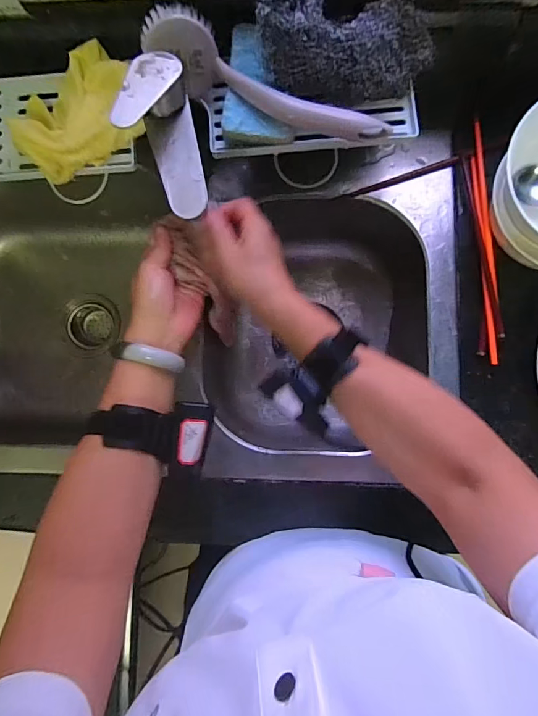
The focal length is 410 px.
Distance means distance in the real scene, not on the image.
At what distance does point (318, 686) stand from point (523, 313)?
44.1 centimetres

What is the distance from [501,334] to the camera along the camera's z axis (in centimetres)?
43.9

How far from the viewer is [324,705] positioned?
0.176 metres

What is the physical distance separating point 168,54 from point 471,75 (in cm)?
32.0

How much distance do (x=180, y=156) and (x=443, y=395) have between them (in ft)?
1.019

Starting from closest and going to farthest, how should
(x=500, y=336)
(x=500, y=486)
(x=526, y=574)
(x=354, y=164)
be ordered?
(x=526, y=574)
(x=500, y=486)
(x=500, y=336)
(x=354, y=164)

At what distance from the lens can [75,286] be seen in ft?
2.410

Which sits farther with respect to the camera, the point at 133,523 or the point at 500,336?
the point at 500,336

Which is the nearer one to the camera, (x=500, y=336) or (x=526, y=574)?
(x=526, y=574)

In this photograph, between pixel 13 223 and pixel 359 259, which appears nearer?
pixel 359 259

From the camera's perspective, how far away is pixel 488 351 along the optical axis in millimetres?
448

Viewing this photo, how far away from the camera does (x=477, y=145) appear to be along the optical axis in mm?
470

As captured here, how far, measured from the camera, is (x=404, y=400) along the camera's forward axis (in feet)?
1.017

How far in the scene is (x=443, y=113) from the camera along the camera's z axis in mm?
465

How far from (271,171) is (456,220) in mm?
224

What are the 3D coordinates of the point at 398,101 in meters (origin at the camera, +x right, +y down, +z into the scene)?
(0.132, -0.262, 0.414)

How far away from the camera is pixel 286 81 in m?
0.376

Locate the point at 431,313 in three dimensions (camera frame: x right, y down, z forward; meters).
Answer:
(0.187, -0.051, 0.469)

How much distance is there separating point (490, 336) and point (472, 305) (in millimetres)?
40

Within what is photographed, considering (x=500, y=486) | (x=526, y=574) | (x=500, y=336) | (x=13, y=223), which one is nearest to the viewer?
(x=526, y=574)

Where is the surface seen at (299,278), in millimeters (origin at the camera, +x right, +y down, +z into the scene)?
(48, -126, 643)

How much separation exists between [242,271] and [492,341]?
28.6 cm

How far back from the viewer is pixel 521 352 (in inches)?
18.02
